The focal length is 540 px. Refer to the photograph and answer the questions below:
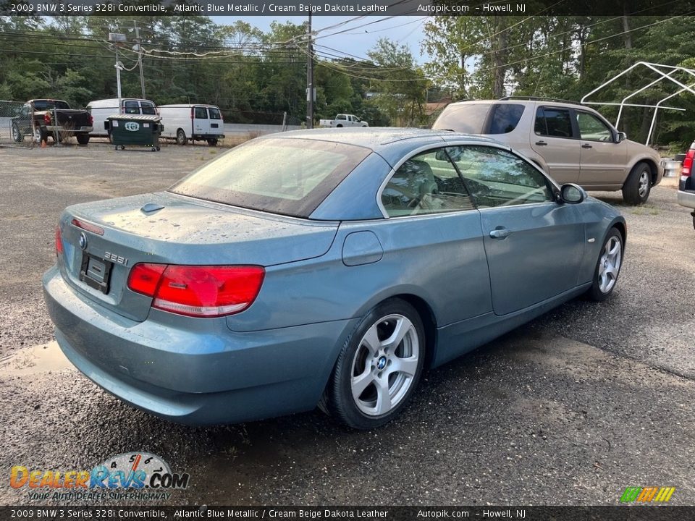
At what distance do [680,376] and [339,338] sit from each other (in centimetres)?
242

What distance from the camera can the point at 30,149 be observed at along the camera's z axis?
21453 mm

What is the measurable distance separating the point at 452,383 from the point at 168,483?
67.9 inches

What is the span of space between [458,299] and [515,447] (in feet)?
2.68

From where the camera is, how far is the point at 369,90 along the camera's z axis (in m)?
66.4

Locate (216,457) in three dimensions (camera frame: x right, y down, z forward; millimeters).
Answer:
(-609, 919, 2502)

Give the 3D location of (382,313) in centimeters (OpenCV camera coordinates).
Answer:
(17, 26, 260)

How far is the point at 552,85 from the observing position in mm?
35250

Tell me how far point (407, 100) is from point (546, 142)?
44369 mm

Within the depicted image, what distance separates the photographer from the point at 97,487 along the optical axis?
2.31 meters

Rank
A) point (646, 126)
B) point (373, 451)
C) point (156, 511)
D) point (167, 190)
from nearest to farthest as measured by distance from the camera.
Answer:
point (156, 511), point (373, 451), point (167, 190), point (646, 126)

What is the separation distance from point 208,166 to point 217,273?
157 centimetres

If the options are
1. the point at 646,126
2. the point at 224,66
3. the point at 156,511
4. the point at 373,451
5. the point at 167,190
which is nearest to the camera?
the point at 156,511

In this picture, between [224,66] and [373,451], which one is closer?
[373,451]

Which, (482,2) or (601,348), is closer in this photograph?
(601,348)

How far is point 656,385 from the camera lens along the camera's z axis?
3.30m

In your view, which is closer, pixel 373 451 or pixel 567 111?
pixel 373 451

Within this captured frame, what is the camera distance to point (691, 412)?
2996 millimetres

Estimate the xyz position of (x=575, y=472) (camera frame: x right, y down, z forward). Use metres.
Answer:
(1.05, 0.97, 2.47)

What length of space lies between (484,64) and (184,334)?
40036mm

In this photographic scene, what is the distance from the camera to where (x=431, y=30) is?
4012cm

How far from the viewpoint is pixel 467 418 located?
2.88m

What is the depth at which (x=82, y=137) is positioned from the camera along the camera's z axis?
24.4 metres
